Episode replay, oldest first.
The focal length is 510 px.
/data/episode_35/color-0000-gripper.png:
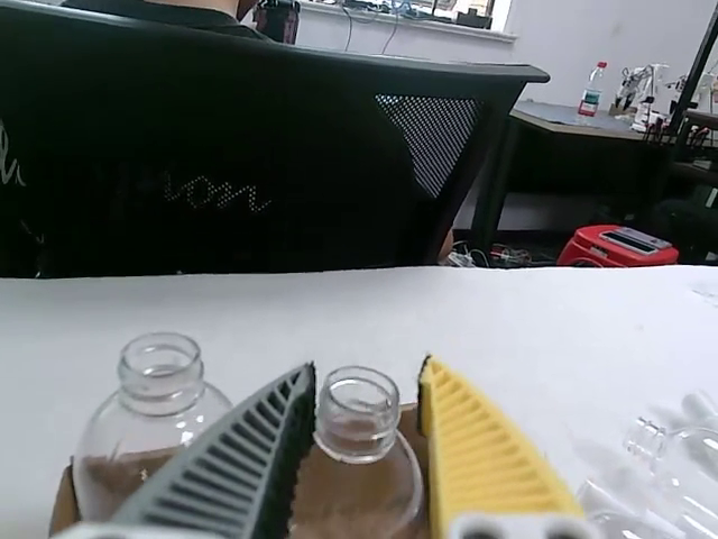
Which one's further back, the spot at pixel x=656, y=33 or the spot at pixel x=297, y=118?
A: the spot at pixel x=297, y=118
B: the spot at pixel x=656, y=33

B

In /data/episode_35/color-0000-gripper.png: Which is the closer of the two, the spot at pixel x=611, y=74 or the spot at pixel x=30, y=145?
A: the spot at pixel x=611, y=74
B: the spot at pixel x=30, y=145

B

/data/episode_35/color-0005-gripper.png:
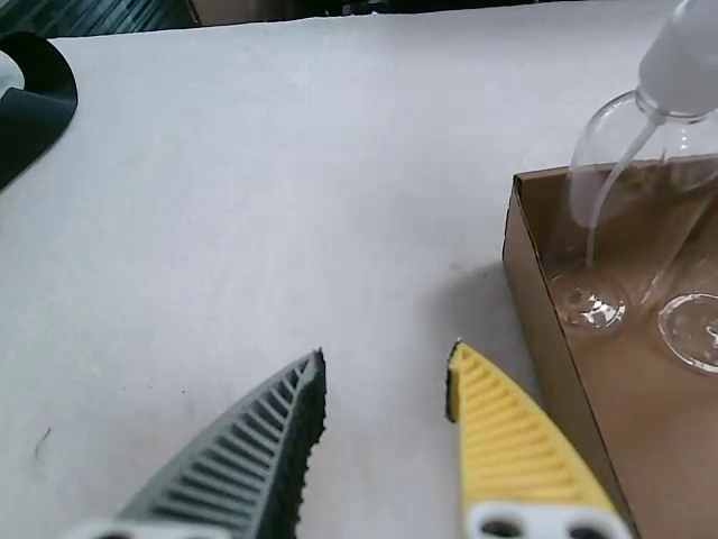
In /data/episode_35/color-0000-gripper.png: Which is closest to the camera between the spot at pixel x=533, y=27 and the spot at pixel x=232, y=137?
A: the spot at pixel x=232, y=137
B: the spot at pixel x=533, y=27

A

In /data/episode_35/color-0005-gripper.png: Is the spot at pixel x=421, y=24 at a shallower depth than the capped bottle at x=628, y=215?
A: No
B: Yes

A

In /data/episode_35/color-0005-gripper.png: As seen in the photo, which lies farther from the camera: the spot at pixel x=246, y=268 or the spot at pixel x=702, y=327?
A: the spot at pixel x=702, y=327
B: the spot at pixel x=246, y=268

B

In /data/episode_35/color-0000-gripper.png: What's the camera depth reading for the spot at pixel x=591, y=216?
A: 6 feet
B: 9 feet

B

